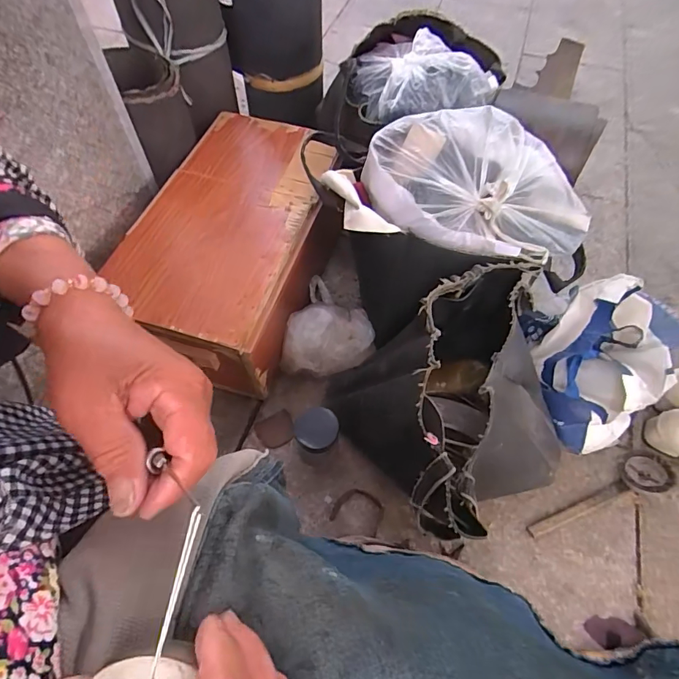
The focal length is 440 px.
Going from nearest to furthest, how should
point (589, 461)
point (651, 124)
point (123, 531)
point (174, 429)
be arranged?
point (174, 429), point (123, 531), point (589, 461), point (651, 124)

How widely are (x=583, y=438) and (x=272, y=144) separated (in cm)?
70.0

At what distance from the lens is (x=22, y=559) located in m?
0.206

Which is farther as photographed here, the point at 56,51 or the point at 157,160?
the point at 157,160

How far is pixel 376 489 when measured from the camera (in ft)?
2.179

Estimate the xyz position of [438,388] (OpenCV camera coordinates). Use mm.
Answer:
(144, 71, 648)

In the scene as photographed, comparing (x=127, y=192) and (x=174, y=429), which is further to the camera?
(x=127, y=192)

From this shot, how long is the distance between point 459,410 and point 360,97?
1.716 ft

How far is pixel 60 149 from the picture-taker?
0.563 meters

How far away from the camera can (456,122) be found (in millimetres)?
585

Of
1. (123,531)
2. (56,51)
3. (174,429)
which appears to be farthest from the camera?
(56,51)

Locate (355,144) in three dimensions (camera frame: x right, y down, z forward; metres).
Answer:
(0.026, -0.310, 0.705)

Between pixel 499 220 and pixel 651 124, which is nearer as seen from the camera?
pixel 499 220

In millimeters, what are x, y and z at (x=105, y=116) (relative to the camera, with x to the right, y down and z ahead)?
(-326, -310, 618)

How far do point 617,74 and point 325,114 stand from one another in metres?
0.813

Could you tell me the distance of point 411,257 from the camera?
88.8cm

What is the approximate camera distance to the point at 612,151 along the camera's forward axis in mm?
1012

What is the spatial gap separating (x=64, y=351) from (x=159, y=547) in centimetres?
11.5

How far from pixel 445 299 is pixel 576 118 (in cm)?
54.9

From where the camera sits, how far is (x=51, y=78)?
0.525m

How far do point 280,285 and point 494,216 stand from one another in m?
0.307

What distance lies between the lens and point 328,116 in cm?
91.2

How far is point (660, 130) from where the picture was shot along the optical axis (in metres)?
1.058
